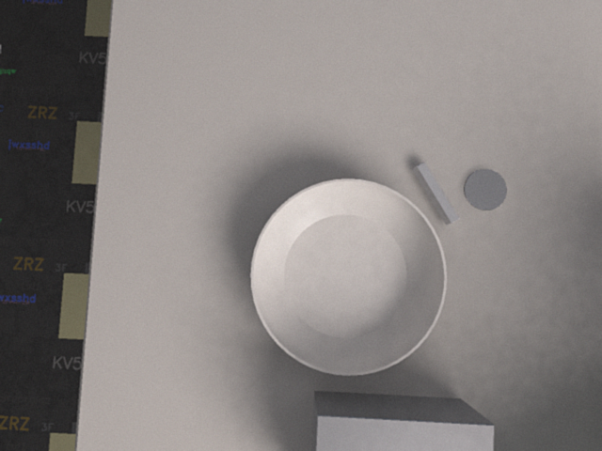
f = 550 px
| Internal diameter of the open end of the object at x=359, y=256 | 10.4 centimeters |
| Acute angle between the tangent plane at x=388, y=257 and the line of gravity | 90 deg |
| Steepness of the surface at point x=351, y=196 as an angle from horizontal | 45 deg |
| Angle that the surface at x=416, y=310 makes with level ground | 42 deg |
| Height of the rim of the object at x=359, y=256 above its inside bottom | 2.3 centimeters |
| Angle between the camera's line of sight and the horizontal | 85 deg |
